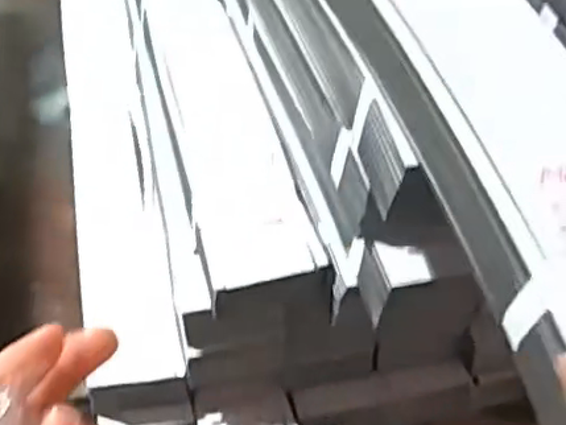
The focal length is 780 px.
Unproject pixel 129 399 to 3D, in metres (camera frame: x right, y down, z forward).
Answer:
(-0.165, 0.201, 0.824)

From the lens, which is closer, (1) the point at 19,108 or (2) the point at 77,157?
(2) the point at 77,157

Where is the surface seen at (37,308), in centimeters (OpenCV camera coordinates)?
(-32.0, 12.5, 99.0)

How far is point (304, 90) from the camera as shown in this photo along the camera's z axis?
2.424 feet

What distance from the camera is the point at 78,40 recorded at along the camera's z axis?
4.220ft

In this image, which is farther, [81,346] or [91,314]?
[91,314]

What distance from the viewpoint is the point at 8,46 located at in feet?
5.119

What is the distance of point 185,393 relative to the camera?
84.3 centimetres

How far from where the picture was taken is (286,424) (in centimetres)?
81.1

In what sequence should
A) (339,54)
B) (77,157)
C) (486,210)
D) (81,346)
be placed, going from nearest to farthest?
(81,346), (486,210), (339,54), (77,157)

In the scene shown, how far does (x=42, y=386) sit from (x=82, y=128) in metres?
0.848

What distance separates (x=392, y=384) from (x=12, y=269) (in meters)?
0.603

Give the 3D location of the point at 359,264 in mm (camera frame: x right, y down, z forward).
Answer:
(65, 45, 682)

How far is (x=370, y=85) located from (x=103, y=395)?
43.8 cm

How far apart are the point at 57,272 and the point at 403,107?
1.826 ft

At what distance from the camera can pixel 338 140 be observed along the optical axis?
0.660 meters

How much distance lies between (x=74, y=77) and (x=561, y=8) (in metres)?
0.824

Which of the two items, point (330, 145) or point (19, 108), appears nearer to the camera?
point (330, 145)

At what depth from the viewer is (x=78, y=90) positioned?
3.846 ft

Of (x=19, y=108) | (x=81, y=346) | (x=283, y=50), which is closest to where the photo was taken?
(x=81, y=346)

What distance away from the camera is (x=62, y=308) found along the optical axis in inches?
36.42

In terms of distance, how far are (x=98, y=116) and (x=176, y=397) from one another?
0.453 metres

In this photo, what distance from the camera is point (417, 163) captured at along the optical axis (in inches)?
21.24
